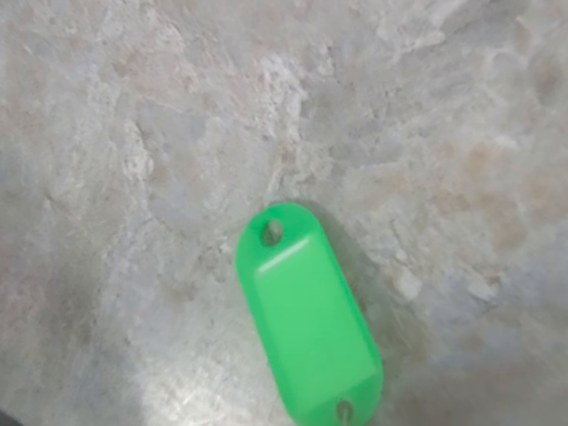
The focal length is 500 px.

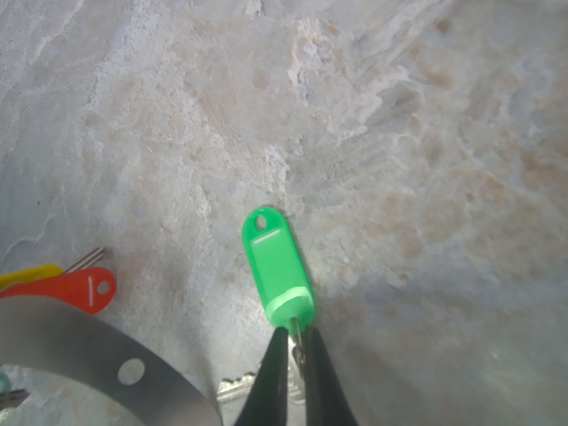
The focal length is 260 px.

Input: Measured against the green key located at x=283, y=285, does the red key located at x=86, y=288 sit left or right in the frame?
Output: Left
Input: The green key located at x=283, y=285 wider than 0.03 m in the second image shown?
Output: No
